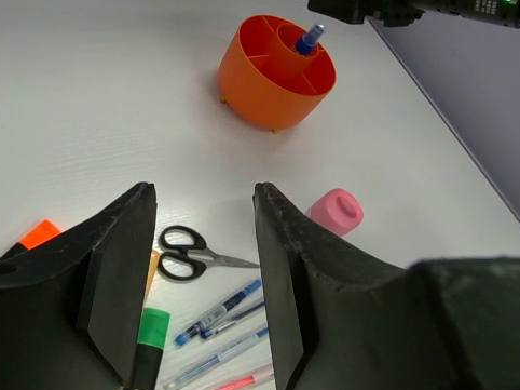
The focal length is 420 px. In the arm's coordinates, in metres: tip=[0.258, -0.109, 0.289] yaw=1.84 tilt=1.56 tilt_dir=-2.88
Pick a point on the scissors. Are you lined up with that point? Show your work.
Scissors: at (177, 253)
Where the gripper would land if it went straight down: (87, 355)
Gap right in the image ≈ 0.074 m
Gap up in the image ≈ 0.104 m
Image right, in the arm's axes = (cos(yaw), sin(yaw)) = (cos(1.84), sin(1.84)) = (-0.266, 0.964)
Image up, in the arm's axes = (-sin(yaw), cos(yaw)) = (-0.964, -0.266)
Move = gap right × image right + gap up × image up = 0.074 × (-0.266, 0.964) + 0.104 × (-0.964, -0.266) = (-0.120, 0.044) m
Target = tip + move = (0.258, -0.109) + (-0.120, 0.044) = (0.138, -0.065) m
Length of the move = √((-0.120)² + 0.044²) = 0.128 m
Lined up (within 0.02 m)? 0.128 ≥ 0.02, so no
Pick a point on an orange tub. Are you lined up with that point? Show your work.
Orange tub: at (273, 85)
Where the gripper would land if it went straight down: (87, 355)
Gap right in the image ≈ 0.157 m
Gap up in the image ≈ 0.298 m
Image right, in the arm's axes = (cos(yaw), sin(yaw)) = (cos(1.84), sin(1.84)) = (-0.266, 0.964)
Image up, in the arm's axes = (-sin(yaw), cos(yaw)) = (-0.964, -0.266)
Move = gap right × image right + gap up × image up = 0.157 × (-0.266, 0.964) + 0.298 × (-0.964, -0.266) = (-0.329, 0.072) m
Target = tip + move = (0.258, -0.109) + (-0.329, 0.072) = (-0.071, -0.037) m
Length of the move = √((-0.329)² + 0.072²) = 0.337 m
Lined up (within 0.02 m)? 0.337 ≥ 0.02, so no
